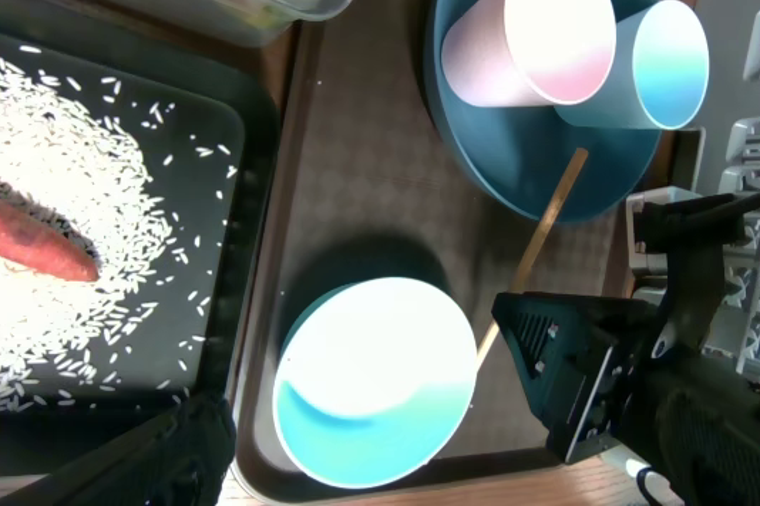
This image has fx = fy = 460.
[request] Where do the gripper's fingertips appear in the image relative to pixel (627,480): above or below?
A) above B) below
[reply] A)
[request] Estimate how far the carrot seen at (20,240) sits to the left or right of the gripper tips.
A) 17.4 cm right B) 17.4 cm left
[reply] B)
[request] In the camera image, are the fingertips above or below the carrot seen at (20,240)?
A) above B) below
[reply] B)
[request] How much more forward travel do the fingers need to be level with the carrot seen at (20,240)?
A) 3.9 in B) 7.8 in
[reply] A)
